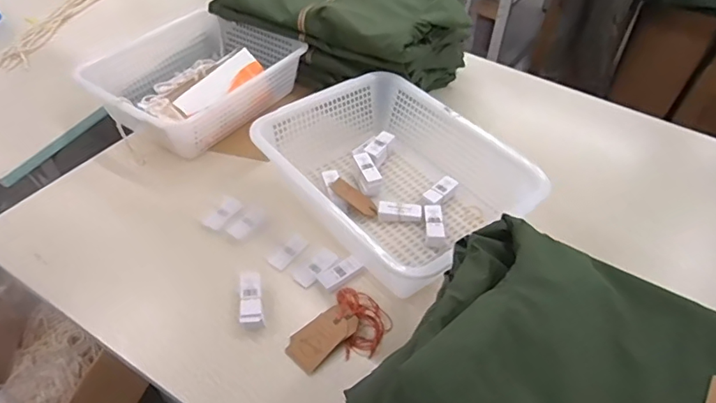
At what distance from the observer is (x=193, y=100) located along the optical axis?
1.03 m

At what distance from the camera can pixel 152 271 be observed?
2.789 feet

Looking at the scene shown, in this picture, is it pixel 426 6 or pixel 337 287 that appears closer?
pixel 337 287

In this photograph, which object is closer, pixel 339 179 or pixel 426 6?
pixel 339 179

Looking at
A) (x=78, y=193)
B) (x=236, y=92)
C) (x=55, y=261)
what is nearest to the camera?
(x=55, y=261)

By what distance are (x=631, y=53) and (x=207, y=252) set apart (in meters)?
2.47

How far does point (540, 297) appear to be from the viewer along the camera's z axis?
0.56m

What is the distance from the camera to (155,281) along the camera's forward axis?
2.745ft

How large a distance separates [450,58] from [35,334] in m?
1.34

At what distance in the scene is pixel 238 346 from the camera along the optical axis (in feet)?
2.54

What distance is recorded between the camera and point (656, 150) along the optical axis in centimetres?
122.8

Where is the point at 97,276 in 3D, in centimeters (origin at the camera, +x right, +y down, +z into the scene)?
(-43.8, 12.7, 83.3)

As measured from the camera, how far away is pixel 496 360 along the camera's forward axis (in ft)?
1.68

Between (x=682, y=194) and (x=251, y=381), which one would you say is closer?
(x=251, y=381)

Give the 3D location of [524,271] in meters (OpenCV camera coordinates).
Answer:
(0.197, 0.083, 0.586)

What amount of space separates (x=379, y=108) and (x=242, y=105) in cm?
30.1

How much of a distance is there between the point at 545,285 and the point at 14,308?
1.38 m

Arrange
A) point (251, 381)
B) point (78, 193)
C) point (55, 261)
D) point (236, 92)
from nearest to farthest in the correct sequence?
1. point (251, 381)
2. point (55, 261)
3. point (78, 193)
4. point (236, 92)

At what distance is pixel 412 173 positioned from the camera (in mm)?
1072

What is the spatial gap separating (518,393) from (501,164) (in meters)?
0.53

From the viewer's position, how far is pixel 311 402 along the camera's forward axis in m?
0.71

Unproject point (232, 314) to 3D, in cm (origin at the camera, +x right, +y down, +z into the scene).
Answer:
(-20.7, 18.7, 81.3)

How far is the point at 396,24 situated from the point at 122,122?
2.024ft
